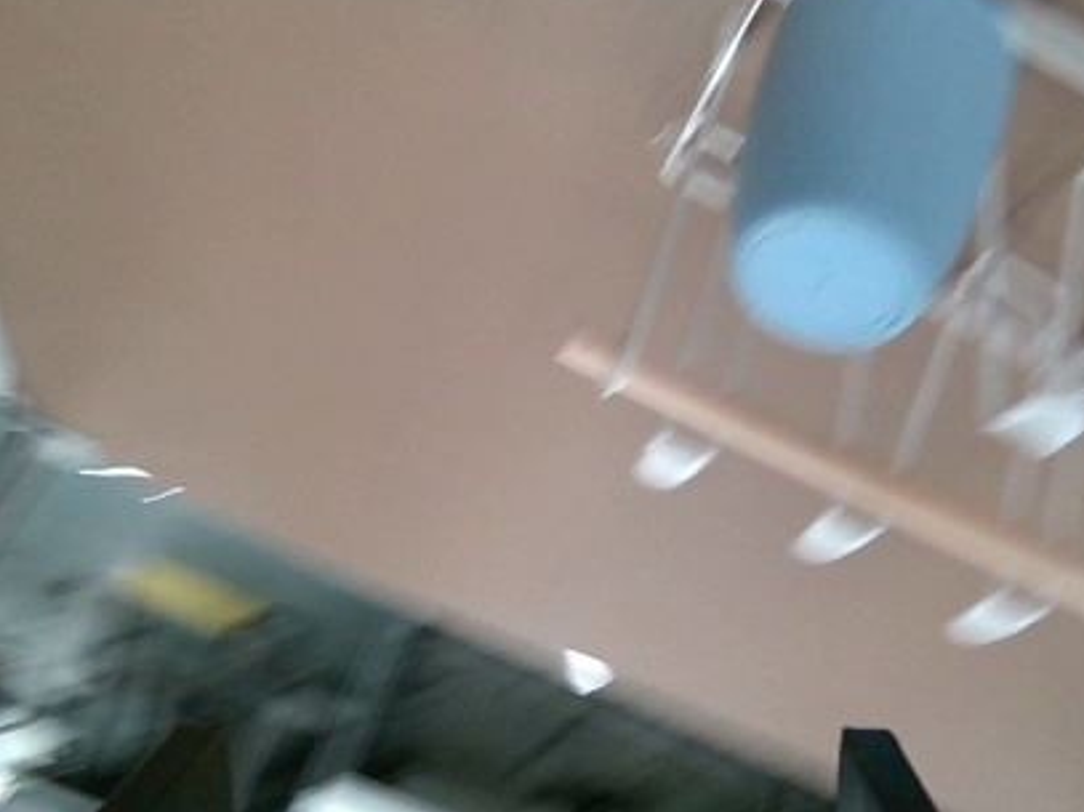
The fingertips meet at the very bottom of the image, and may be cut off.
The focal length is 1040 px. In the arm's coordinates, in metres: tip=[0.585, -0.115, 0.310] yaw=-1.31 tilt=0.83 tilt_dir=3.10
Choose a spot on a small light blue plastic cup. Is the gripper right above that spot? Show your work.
Small light blue plastic cup: pixel (869, 158)
Going straight down, the gripper lands at: (780, 95)
Gap right in the picture ≈ 0.027 m
Gap up in the picture ≈ 0.004 m
Picture right, in the arm's axes = (cos(yaw), sin(yaw)) = (cos(-1.31), sin(-1.31)) = (0.258, -0.966)
Picture up, in the arm's axes = (-sin(yaw), cos(yaw)) = (0.966, 0.258)
Move = gap right × picture right + gap up × picture up = 0.027 × (0.258, -0.966) + 0.004 × (0.966, 0.258) = (0.011, -0.025) m
Goal = tip + move = (0.585, -0.115) + (0.011, -0.025) = (0.596, -0.140) m
Length of the move = √(0.011² + (-0.025)²) = 0.027 m
Lined up (within 0.02 m)? 0.027 ≥ 0.02, so no
